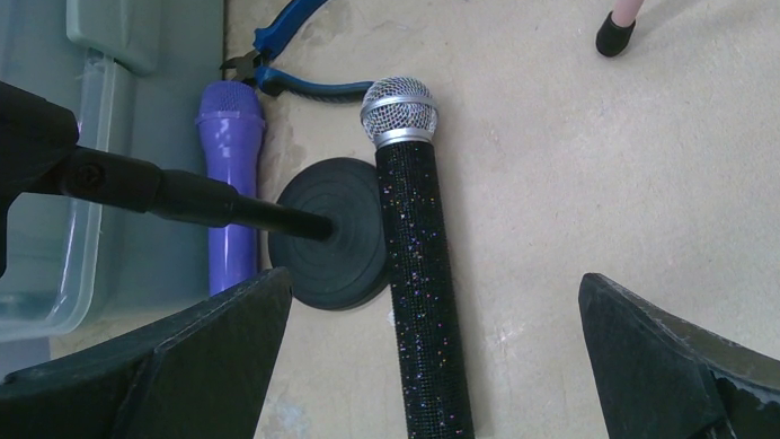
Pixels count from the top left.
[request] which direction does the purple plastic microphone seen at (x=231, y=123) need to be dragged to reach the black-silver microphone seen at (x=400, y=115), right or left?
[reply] right
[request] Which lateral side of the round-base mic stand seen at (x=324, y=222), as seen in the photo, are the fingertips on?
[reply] right
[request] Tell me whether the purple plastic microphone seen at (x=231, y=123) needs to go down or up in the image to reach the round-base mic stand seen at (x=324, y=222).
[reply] down
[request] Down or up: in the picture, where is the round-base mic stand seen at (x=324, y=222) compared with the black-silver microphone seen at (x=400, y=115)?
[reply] down
